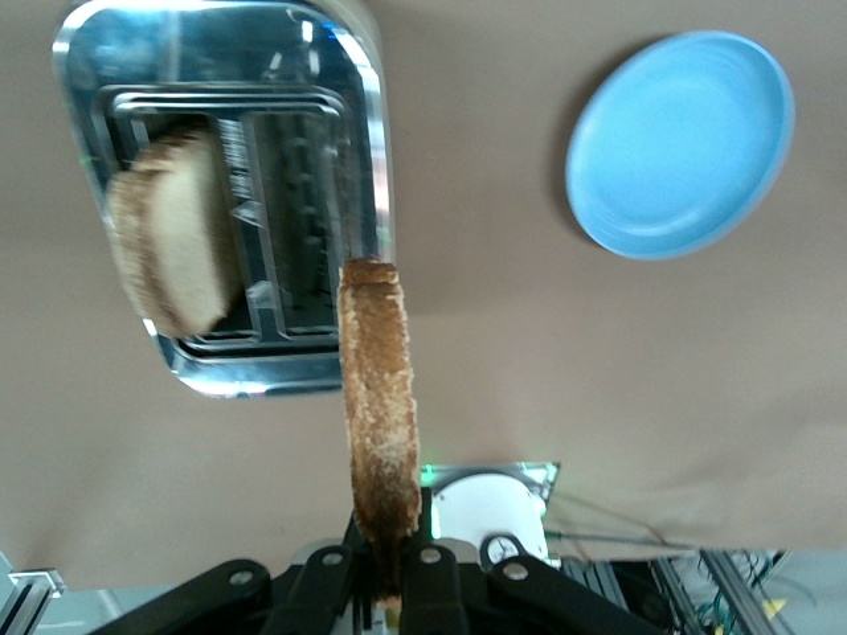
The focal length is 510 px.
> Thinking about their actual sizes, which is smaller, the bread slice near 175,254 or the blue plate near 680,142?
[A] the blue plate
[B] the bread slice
[B]
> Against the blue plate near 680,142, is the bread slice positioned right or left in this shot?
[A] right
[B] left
[B]
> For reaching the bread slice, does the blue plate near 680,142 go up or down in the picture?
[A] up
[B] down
[B]
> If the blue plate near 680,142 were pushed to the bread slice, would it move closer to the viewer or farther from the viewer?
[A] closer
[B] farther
[A]
